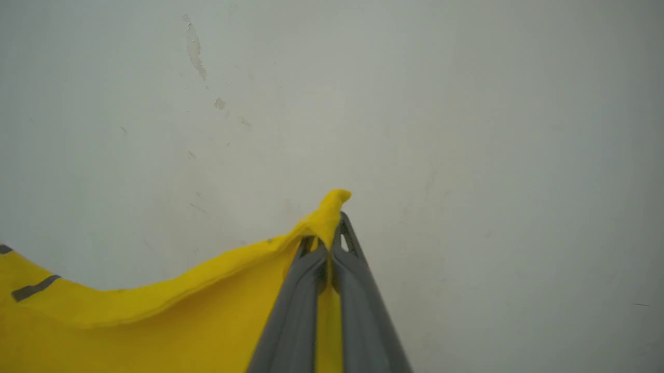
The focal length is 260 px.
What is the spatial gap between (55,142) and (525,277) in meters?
0.852

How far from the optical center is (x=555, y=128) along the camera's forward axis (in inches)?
14.83

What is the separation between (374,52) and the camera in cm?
37.7

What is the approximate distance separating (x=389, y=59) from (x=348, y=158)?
0.521 feet

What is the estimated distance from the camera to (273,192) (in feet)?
1.400

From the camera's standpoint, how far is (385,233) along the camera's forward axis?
425 millimetres

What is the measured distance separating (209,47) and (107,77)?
188 millimetres

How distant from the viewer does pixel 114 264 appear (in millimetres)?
513

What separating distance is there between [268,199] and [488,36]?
0.414 m

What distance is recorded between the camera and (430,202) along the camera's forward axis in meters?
0.415

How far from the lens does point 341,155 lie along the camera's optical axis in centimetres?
41.1

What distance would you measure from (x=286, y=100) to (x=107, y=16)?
0.318 m

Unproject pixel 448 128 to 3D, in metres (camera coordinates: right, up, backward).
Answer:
(0.184, 0.088, -0.392)

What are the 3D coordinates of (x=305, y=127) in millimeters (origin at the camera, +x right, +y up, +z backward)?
(-37, 92, -408)

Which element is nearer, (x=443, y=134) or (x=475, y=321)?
(x=443, y=134)

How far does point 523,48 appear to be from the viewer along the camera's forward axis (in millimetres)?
358

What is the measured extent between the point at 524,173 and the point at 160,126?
0.594m

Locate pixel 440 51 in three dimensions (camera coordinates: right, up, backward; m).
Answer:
(0.164, 0.197, -0.370)

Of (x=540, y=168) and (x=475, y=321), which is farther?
(x=475, y=321)

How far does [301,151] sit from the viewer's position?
1.362ft

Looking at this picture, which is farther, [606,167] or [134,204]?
[134,204]
